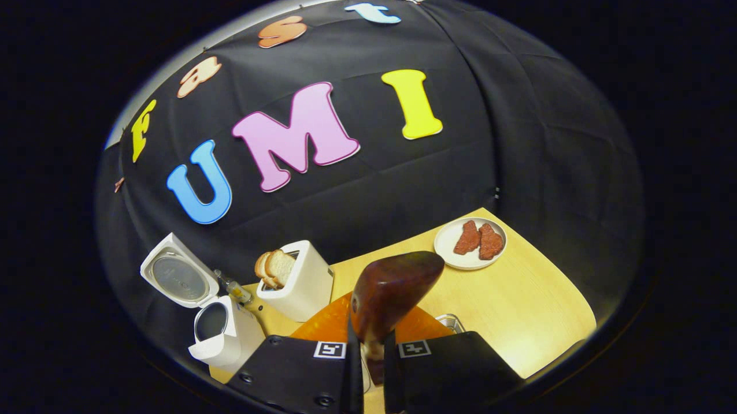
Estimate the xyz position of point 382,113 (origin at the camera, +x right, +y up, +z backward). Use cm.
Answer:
(4.6, 34.4, -53.1)

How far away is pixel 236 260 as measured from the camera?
605mm

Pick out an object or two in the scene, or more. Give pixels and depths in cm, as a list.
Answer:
- wooden spoon (391, 290): 5.5 cm

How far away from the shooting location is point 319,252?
0.679m

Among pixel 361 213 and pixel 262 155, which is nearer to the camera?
pixel 262 155

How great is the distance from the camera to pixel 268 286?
1.166 ft

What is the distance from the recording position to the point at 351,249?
0.706 m

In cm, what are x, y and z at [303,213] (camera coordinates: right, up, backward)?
(-22.2, -2.4, -60.6)

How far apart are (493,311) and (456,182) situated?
22.74 inches

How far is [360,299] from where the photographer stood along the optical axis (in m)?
0.064

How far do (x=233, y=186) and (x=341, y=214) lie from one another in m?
0.404

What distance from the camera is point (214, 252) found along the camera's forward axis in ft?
1.850

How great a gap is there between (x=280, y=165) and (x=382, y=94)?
420 millimetres

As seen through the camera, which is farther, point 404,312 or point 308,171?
point 308,171

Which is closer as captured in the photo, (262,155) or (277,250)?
(277,250)

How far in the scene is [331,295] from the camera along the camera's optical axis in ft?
1.515

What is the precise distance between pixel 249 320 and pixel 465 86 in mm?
1184

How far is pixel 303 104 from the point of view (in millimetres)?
462
